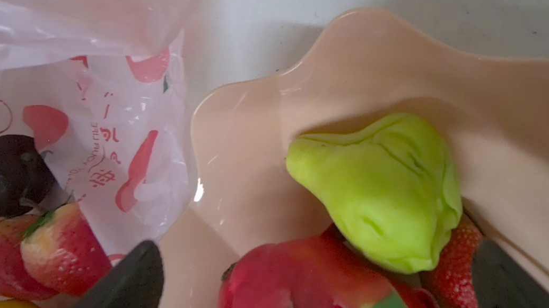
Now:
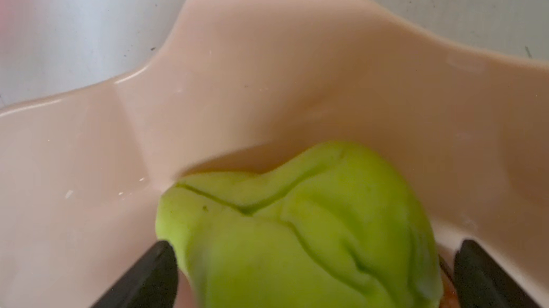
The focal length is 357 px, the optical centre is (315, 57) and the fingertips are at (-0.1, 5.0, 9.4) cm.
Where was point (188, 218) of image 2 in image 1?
[312, 150]
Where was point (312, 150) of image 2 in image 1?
[386, 117]
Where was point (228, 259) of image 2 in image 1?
[343, 160]
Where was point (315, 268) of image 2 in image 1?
[394, 162]
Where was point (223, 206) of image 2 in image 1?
[334, 145]
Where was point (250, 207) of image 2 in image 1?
[350, 143]
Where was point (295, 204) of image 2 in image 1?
[381, 137]
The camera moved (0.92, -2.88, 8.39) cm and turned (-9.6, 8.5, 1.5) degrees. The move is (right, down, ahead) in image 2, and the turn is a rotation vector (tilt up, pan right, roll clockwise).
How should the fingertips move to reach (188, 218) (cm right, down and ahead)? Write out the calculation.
In image 1: (312, 150)
Lens distortion: small
Without the rotation = (312, 150) rotated by (9.6, -8.5, -1.5) degrees = (261, 90)
Parallax in y = 90 − 218 = -128 px
Pixels from centre = 90 − 57 = 33 px
Depth = (focal length × move down − pixels from centre × move ahead) / parallax = (357 × (-2.88) − 33 × 8.39) / (-128) = (-1028.16 − 276.87) / (-128) = -1305.03 / (-128) = 10.2 cm
Right of the camera ≈ -3.6 cm
Down from the camera ≈ 4.3 cm
From the fingertips = (right, down, depth) − fingertips = (-3.6, 4.3, 10.2) − (-0.1, 5.0, 9.4) = (-3.5, -0.7, 0.8) cm
Between the fingers? maybe
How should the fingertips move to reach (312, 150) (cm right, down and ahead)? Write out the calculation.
In image 1: (386, 117)
Lens distortion: small
Without the rotation = (386, 117) rotated by (9.6, -8.5, -1.5) degrees = (332, 55)
Parallax in y = 55 − 150 = -95 px
Pixels from centre = 55 − 57 = -2 px
Depth = (focal length × move down − pixels from centre × move ahead) / parallax = (357 × (-2.88) − (-2) × 8.39) / (-95) = (-1028.16 − (-16.78)) / (-95) = -1011.38 / (-95) = 10.6 cm
Right of the camera ≈ -0.1 cm
Down from the camera ≈ 2.6 cm
From the fingertips = (right, down, depth) − fingertips = (-0.1, 2.6, 10.6) − (-0.1, 5.0, 9.4) = (0.0, -2.4, 1.2) cm
Between the fingers? no
